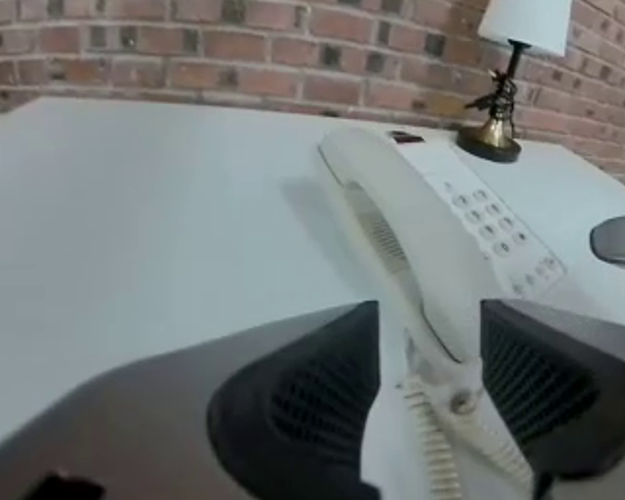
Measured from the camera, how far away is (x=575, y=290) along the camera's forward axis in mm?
217

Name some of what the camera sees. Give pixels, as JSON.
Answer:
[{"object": "coiled cord", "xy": [448, 485]}]

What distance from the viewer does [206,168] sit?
0.351 m

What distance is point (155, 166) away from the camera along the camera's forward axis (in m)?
0.346

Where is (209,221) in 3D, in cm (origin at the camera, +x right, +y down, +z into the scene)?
(-9.4, -2.3, 28.5)

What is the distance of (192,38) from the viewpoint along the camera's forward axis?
427 mm

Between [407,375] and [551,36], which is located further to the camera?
[551,36]

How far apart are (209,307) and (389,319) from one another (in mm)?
125

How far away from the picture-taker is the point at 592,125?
0.520m

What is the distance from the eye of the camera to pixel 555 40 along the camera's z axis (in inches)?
9.80

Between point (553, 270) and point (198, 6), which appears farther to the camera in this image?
point (198, 6)

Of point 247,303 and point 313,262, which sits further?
point 313,262

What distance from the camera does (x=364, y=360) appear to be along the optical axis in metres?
0.101

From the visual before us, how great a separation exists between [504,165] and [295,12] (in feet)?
1.469

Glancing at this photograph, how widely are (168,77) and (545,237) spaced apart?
63.5 cm

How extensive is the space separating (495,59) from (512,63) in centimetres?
11.9

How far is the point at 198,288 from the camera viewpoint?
0.233 m

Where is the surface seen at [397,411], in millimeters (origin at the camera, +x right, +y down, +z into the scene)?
(43, 96, 169)
